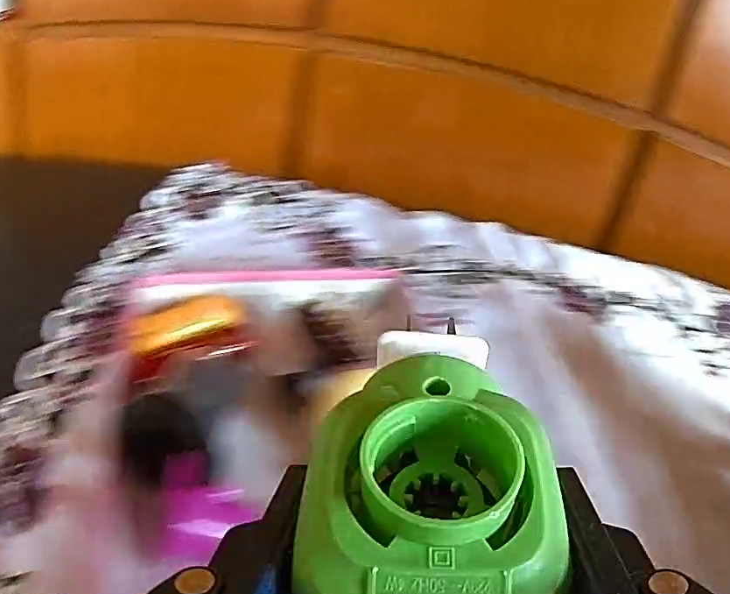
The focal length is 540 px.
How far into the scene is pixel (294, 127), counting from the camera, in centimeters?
Approximately 55.6 cm.
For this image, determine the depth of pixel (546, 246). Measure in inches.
Depth: 20.8 in.
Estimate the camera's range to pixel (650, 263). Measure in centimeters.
59.7 cm or so.
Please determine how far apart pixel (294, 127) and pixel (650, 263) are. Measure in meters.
My estimate is 0.450 m.
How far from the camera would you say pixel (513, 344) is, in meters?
Depth: 0.381 m.
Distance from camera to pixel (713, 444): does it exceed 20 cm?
Yep.
